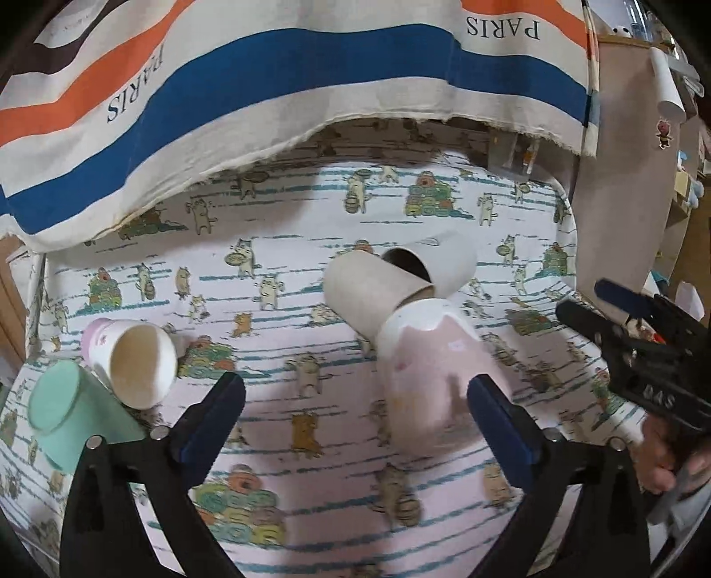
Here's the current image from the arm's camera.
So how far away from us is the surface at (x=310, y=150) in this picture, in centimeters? The distance between the lens and the surface at (x=310, y=150) is 35.7 centimeters.
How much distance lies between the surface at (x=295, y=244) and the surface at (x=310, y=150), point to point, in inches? The 3D distance between the surface at (x=295, y=244) and the surface at (x=310, y=150) comes to 5.8 inches.
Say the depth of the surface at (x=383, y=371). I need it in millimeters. The z-distance from the camera to the surface at (x=383, y=371) is 185 millimeters.
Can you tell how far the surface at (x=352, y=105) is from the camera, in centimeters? The camera is separated from the surface at (x=352, y=105) by 23.8 centimeters.
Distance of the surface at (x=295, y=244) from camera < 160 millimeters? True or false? false
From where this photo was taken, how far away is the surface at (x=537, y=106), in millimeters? The z-distance from the camera to the surface at (x=537, y=106) is 228 millimeters.
